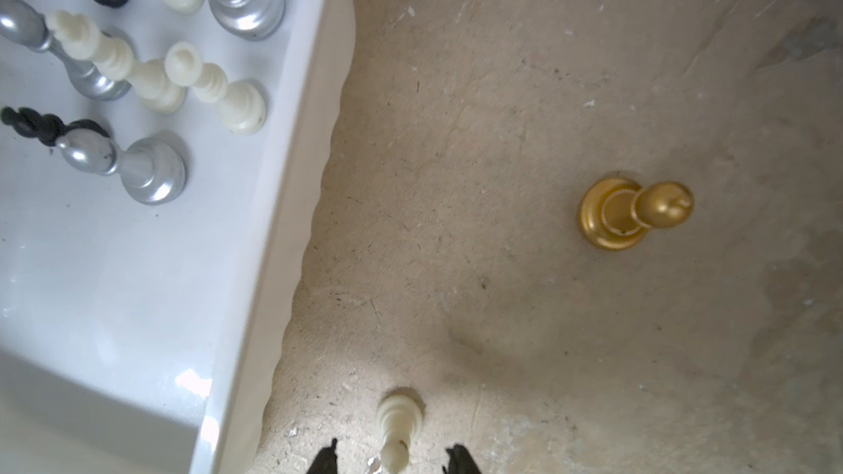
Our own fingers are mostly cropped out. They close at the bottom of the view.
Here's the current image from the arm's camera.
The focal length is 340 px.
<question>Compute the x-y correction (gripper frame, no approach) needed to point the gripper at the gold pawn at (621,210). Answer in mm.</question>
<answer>It's 80 mm right and 51 mm up.</answer>
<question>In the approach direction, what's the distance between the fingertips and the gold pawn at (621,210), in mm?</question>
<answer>Approx. 55 mm.</answer>
